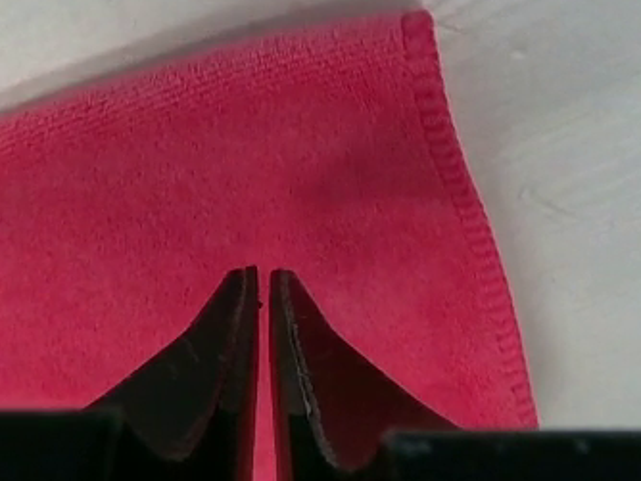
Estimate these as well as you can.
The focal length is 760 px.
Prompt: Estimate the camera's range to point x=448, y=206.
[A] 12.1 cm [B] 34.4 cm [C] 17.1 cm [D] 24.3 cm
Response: C

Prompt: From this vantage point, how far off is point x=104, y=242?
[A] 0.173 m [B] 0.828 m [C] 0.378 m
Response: A

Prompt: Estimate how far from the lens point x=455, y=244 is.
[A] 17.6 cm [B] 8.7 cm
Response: A

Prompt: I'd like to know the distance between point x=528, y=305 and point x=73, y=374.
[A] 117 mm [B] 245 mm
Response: A

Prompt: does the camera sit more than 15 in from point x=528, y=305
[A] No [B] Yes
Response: A

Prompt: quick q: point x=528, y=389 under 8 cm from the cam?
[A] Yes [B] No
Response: B

